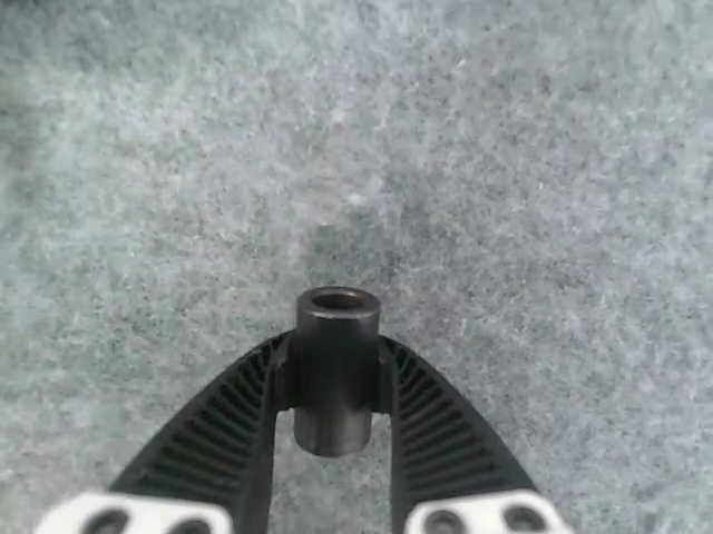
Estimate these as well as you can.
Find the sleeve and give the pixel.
(335, 333)

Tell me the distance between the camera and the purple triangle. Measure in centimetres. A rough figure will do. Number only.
can't see any purple triangle

